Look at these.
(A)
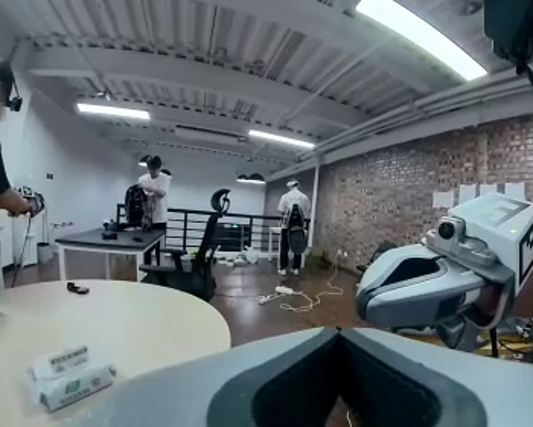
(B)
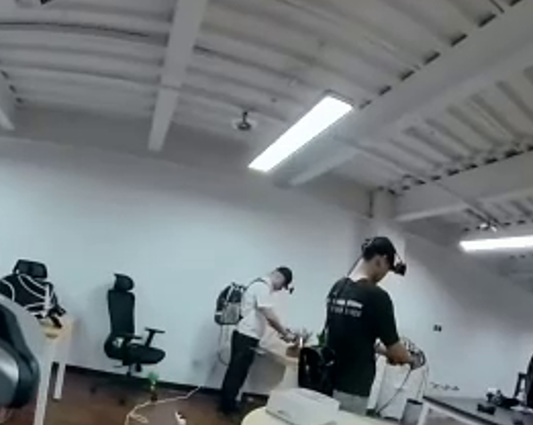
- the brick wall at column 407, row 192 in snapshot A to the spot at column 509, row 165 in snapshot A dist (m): 1.38
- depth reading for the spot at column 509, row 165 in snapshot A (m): 1.35
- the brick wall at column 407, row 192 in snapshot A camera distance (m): 2.67
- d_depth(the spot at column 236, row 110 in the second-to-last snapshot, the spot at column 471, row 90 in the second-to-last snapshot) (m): 2.63
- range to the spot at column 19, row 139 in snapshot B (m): 2.56
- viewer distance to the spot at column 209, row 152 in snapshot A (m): 5.48
